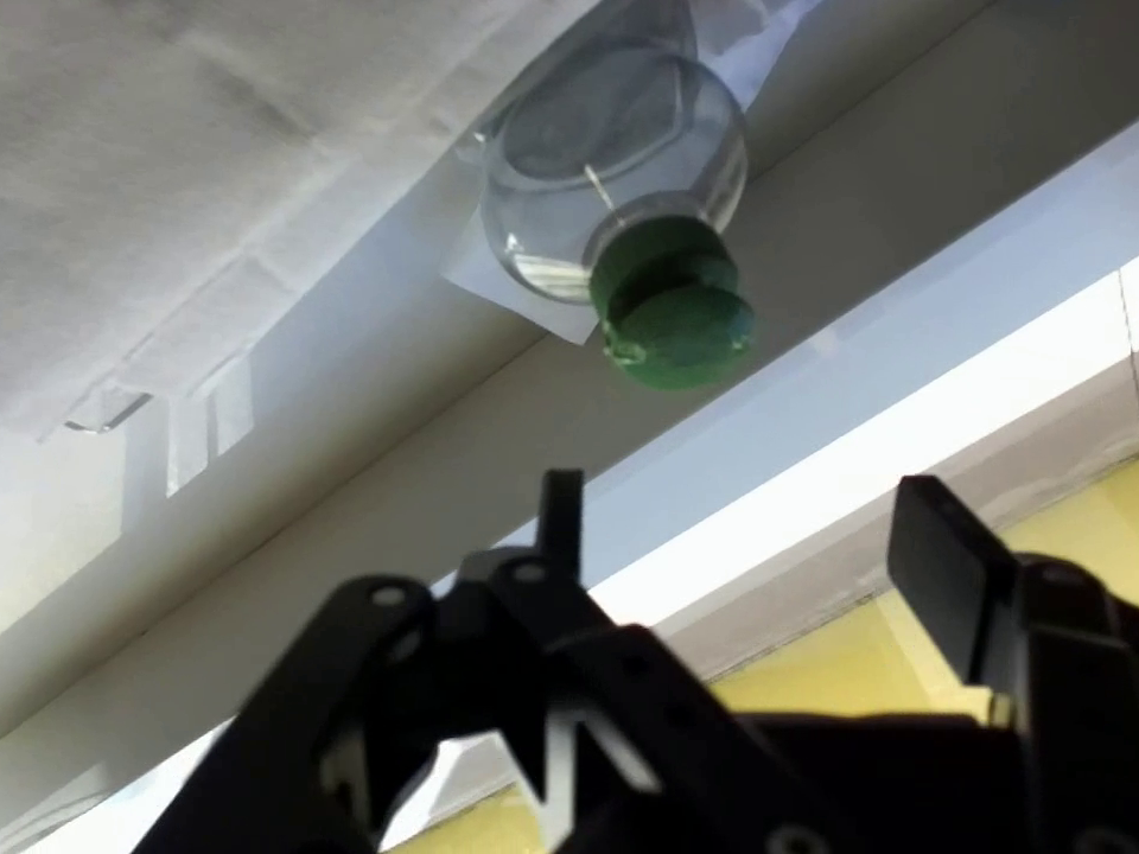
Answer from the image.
What's the actual width across the green cap? Roughly is fine.
29mm
Please determine how far apart the bottle near x=617, y=150 and the green cap near x=675, y=316 are. Roughly is fine.
44mm
Estimate how far from the lens the green cap is. Roughly is fine.
173mm
